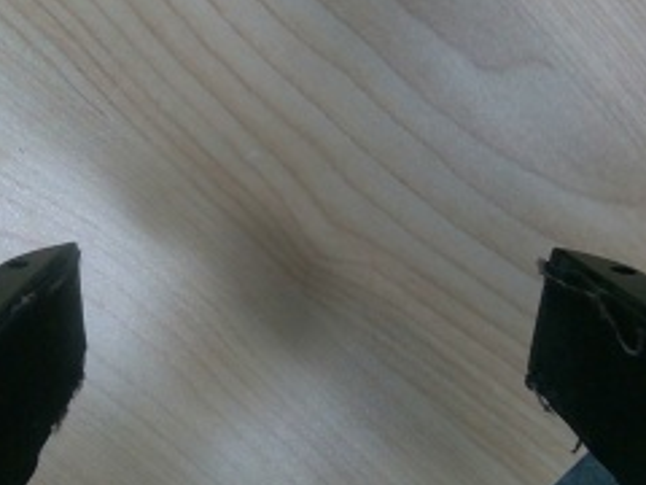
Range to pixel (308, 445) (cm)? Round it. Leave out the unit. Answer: 16
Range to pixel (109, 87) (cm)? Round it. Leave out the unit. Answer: 14
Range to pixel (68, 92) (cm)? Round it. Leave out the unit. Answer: 14
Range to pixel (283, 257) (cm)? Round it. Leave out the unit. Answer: 15
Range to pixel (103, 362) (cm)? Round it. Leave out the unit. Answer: 15
